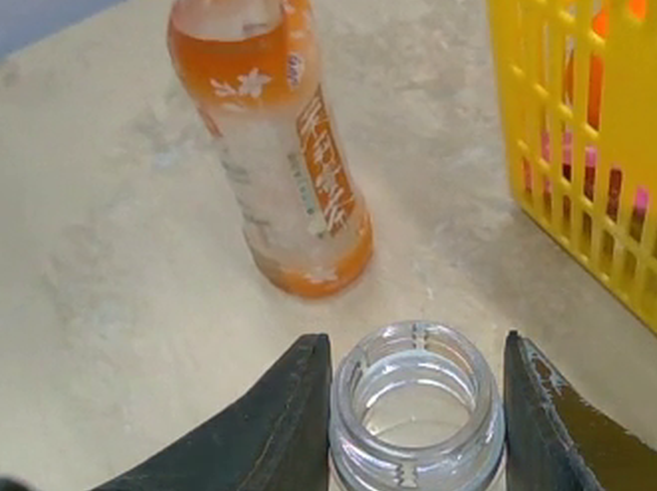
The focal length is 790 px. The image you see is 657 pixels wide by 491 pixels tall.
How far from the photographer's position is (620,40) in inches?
10.13

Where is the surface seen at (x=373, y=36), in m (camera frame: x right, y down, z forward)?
(0.031, -0.141, 0.531)

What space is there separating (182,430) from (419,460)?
0.28 m

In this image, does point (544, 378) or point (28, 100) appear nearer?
point (544, 378)

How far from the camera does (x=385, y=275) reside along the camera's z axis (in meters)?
0.42

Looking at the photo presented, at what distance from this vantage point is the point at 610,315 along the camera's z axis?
392 millimetres

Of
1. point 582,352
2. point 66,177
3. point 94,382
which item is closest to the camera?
point 582,352

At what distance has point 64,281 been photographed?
0.45 meters

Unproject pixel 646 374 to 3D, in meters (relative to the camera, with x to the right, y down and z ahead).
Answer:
(0.157, 0.064, 0.371)

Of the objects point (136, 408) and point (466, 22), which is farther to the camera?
point (466, 22)

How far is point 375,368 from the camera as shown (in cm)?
14.5

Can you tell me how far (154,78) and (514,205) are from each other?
0.835 feet

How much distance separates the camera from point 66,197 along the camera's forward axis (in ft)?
1.59

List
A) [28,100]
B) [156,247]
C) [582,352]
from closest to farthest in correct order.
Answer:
[582,352], [156,247], [28,100]

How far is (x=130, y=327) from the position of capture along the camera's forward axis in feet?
1.41

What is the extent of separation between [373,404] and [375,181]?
32.4 centimetres

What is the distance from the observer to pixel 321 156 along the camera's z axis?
1.112 feet

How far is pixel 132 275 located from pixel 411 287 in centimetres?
15.5

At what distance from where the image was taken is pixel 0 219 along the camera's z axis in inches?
19.03

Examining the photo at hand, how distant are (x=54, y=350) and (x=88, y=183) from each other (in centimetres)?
11.1

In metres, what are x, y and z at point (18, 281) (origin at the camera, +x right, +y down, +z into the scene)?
(-0.170, 0.020, 0.457)

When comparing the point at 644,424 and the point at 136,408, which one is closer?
the point at 644,424

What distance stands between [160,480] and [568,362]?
0.33 m
